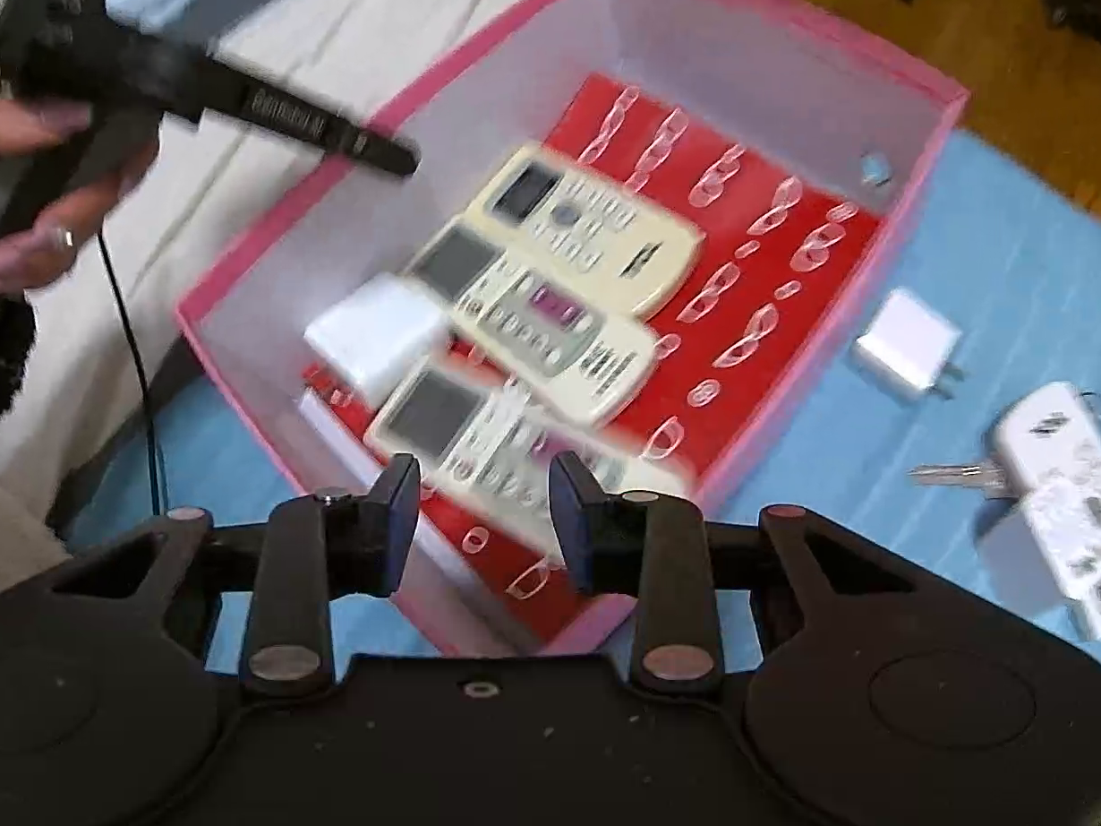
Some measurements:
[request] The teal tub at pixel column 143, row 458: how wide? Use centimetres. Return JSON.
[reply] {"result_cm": null}
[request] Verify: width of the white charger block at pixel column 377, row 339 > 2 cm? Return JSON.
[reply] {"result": true}
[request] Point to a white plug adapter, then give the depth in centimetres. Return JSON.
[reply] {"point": [905, 357], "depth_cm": 25.8}
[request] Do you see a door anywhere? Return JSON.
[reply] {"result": false}
